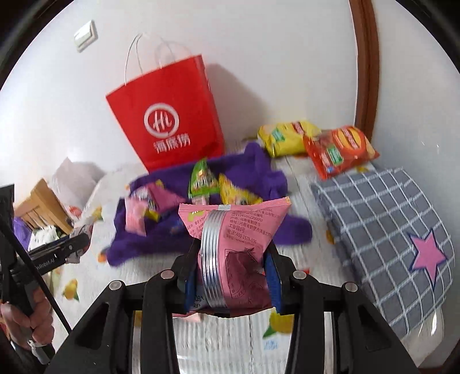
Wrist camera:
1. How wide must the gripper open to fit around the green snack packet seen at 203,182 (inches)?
2 inches
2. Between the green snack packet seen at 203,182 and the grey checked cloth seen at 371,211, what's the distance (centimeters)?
33 centimeters
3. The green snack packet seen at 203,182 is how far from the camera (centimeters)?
36 centimeters
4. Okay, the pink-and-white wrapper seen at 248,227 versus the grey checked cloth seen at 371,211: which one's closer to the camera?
the pink-and-white wrapper
